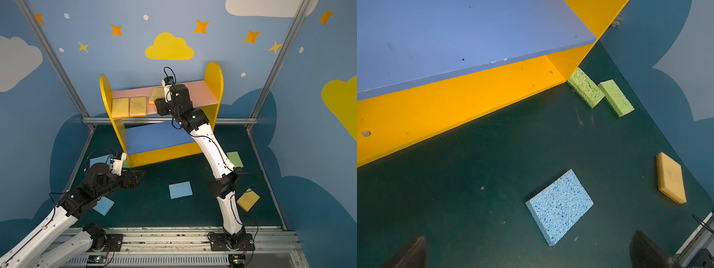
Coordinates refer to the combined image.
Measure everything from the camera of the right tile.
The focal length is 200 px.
- left or right of the gripper, the blue sponge at (559, 206)?
- right
- With 35 cm more along my pointing direction, would I still be short of the blue sponge at (559, 206)?
- no
